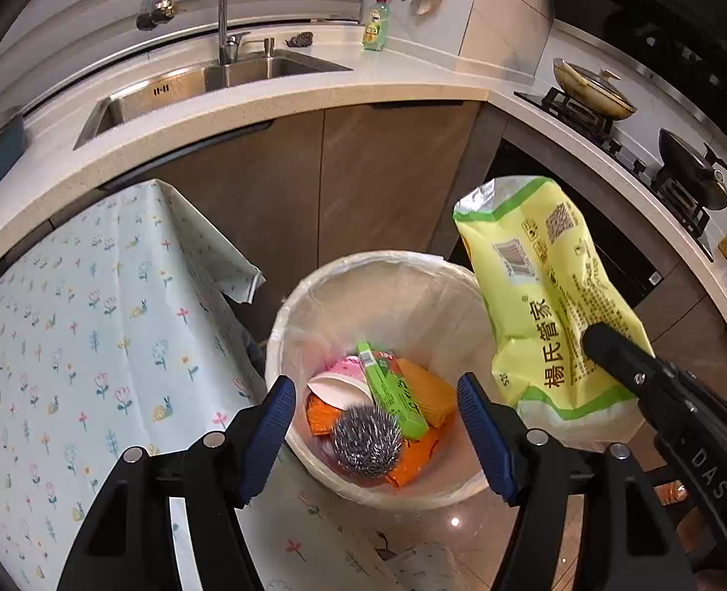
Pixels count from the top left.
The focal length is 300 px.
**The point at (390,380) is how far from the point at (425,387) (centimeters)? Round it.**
5 cm

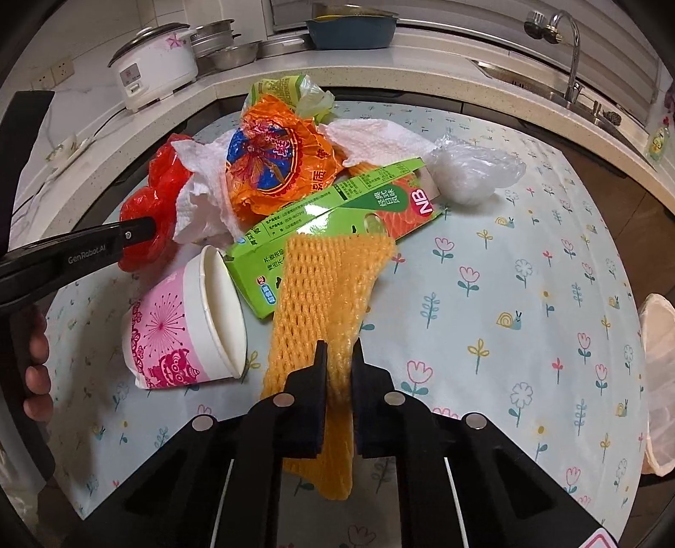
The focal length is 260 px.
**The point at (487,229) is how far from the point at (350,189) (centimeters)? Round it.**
12 cm

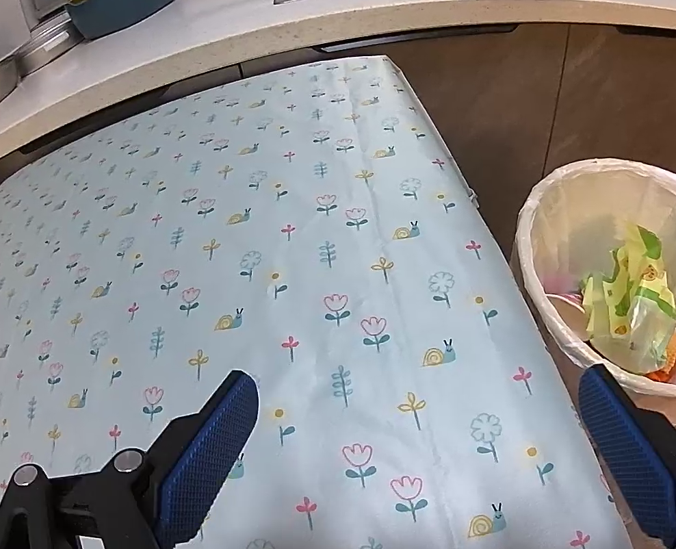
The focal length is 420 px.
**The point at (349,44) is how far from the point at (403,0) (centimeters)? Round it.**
10 cm

